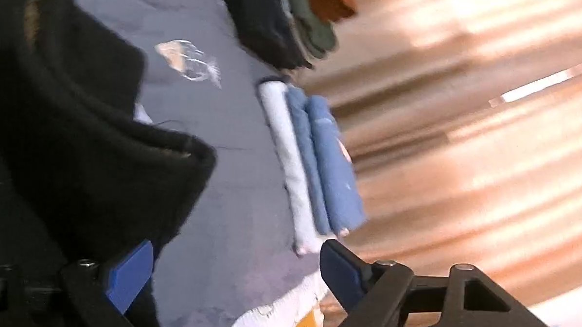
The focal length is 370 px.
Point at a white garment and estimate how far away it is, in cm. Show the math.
Location: (270, 91)
Edges: (273, 81), (314, 253)
Apparent size = sqrt((314 - 273)^2 + (253 - 81)^2) = 177 px
Real size ≈ 29.8 cm
Depth = focal length * real size / apparent size = 370 * 29.8 / 177 = 62.3 cm
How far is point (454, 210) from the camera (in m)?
1.189
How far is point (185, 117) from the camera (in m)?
0.375
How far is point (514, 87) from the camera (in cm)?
108.8
